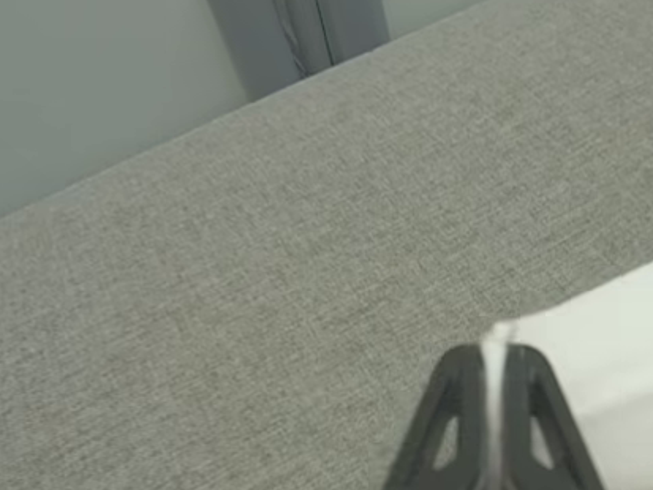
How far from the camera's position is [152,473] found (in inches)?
6.93

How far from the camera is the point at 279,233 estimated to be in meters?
0.22

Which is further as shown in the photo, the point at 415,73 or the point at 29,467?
the point at 415,73

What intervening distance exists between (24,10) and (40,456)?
0.38 m

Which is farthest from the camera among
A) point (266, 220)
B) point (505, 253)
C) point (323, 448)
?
point (266, 220)

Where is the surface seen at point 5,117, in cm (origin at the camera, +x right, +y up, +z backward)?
(-20.1, 7.9, -54.7)

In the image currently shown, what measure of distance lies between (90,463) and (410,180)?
0.11m

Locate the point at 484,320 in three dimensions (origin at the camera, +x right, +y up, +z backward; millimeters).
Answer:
(38, -18, -183)

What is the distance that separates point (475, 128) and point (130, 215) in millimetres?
103

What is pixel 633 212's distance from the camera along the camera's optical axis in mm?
195

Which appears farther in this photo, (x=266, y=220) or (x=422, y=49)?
(x=422, y=49)

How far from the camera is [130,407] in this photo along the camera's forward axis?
189 millimetres

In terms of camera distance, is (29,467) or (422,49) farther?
(422,49)

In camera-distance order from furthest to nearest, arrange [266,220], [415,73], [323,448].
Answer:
[415,73] → [266,220] → [323,448]

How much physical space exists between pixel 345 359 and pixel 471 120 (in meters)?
0.09

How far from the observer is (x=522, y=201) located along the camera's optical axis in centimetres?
20.5

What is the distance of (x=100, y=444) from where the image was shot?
0.603 feet

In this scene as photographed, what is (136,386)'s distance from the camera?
19.2 cm

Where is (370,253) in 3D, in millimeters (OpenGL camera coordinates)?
(12, -2, -204)

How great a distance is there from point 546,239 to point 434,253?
0.096ft

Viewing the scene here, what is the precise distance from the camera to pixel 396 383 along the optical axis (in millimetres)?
177

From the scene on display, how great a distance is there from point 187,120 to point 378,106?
1.226 ft

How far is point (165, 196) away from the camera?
24.2 cm
